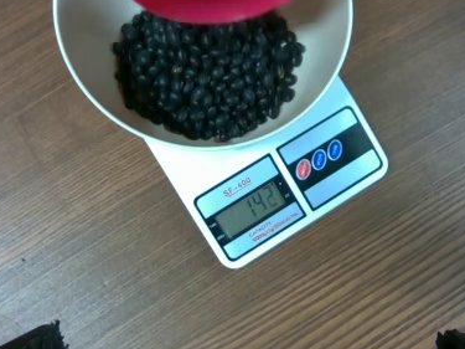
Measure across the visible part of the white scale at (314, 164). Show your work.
True size ≈ 15.2 cm
Edges: (187, 209), (356, 105)
Size in the image = √((356 − 187)² + (209 − 105)²) = 198 px
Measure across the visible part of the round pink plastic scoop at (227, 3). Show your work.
True size ≈ 8.5 cm
Edges: (138, 3), (287, 3)
Size in the image = 287 − 138 = 149 px
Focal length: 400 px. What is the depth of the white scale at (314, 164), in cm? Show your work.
Depth = focal length × true size ÷ size in the image = 400 × 15.2 ÷ 198 = 30.7 cm
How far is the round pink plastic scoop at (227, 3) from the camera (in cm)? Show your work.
Depth = focal length × true size ÷ size in the image = 400 × 8.5 ÷ 149 = 22.8 cm
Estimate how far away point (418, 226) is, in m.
0.332
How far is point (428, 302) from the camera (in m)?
0.328
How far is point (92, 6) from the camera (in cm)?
24.8
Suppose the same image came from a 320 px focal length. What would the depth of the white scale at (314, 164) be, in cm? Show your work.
Depth = focal length × true size ÷ size in the image = 320 × 15.2 ÷ 198 = 24.6 cm
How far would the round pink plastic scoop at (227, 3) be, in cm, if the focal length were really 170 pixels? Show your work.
Depth = focal length × true size ÷ size in the image = 170 × 8.5 ÷ 149 = 9.7 cm
